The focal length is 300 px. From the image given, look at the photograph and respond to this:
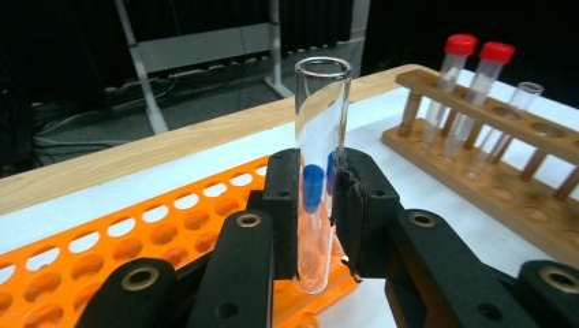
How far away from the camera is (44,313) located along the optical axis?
6.11 inches

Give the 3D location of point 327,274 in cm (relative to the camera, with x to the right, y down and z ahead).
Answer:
(1.4, 4.0, 10.9)

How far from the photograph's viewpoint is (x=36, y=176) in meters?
0.34

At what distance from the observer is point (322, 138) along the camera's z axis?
0.247ft

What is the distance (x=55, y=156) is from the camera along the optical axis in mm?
1368

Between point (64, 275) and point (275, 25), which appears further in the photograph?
point (275, 25)

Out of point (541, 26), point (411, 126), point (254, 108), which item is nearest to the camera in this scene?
point (411, 126)

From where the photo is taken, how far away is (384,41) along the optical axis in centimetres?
132.4

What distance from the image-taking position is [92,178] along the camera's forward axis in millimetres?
337

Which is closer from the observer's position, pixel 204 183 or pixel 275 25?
pixel 204 183

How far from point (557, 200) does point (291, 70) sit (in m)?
1.99

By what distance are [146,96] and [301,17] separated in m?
1.31

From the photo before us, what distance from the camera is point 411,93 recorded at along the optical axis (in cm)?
31.2

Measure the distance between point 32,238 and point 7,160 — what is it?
126.6cm

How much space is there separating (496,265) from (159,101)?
185.1 cm

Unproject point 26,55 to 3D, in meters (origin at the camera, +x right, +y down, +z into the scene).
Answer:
(-1.212, -0.504, 1.359)

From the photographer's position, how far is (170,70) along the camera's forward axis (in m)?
1.95

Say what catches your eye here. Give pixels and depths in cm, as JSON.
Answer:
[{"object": "orange plastic rack", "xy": [135, 239], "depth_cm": 19.2}]
